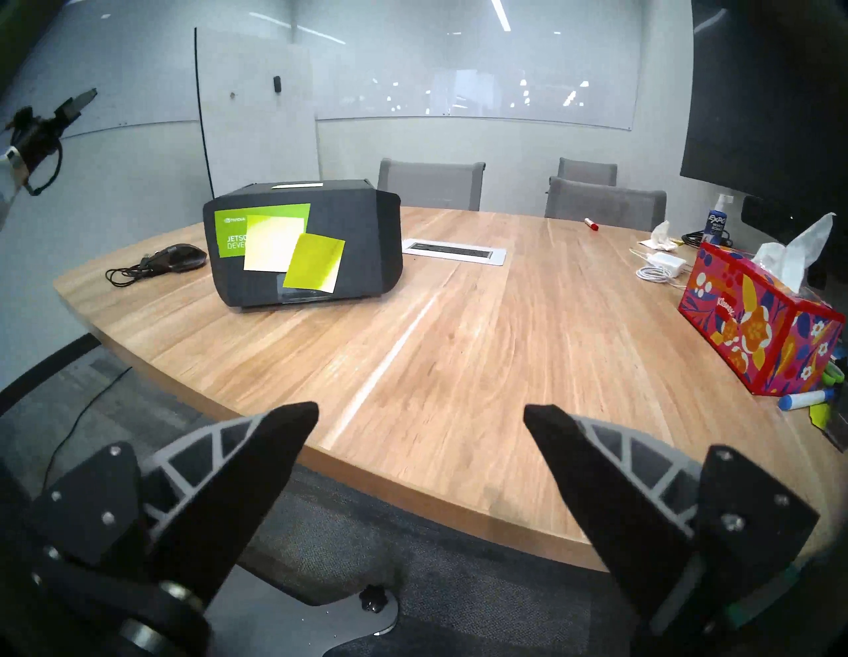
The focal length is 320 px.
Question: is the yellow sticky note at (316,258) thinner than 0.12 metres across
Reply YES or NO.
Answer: YES

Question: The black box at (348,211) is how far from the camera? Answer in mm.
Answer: 440 millimetres

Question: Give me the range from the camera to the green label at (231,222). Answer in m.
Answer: 0.413 metres

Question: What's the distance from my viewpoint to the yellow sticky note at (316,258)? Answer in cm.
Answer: 44.0 centimetres

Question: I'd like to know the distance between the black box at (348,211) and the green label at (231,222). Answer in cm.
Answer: 16.1 centimetres

